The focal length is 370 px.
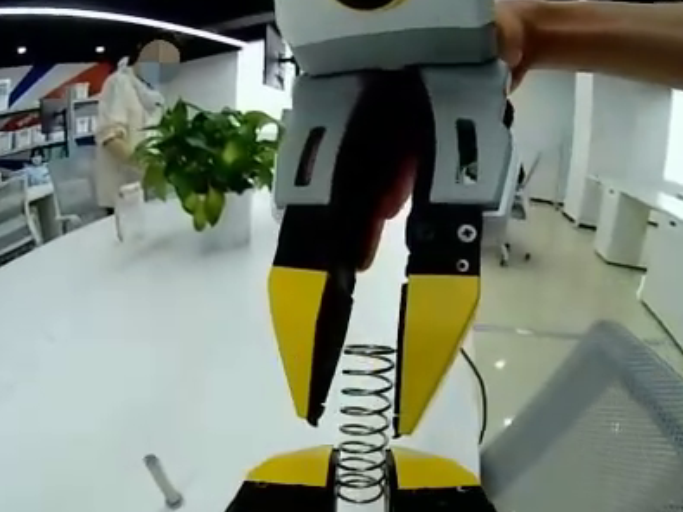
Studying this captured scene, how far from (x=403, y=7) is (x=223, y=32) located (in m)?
6.650

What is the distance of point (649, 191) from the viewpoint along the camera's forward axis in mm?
2904

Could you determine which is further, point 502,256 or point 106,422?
point 502,256

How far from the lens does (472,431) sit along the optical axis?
1.023 feet

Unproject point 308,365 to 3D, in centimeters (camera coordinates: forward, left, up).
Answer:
(10.4, 1.0, -3.2)

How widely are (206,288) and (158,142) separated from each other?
336mm

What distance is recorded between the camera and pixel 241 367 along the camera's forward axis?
41.1cm

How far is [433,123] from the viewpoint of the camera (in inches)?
4.63

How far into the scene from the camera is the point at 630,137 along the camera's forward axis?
3.825 metres

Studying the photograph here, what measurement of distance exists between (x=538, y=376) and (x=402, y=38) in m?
1.865

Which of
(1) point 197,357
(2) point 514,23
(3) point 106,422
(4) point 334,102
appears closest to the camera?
(4) point 334,102

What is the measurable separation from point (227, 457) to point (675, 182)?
6.417 metres

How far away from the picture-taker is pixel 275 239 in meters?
0.865

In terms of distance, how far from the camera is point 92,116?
14.161 ft

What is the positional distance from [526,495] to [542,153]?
18.329ft

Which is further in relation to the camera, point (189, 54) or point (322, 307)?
point (189, 54)

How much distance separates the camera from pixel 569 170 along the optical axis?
4.487 metres

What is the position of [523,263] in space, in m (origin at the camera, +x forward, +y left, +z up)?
(2.958, -1.602, -0.052)

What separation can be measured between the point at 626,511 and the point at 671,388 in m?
0.090

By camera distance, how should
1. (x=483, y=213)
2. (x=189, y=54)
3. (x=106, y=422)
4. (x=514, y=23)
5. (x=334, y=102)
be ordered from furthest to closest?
(x=189, y=54), (x=106, y=422), (x=514, y=23), (x=334, y=102), (x=483, y=213)

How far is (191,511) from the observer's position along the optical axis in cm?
22.5

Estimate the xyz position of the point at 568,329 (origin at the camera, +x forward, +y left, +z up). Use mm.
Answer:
(1944, -1416, -445)

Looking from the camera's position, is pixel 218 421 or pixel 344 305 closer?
pixel 344 305
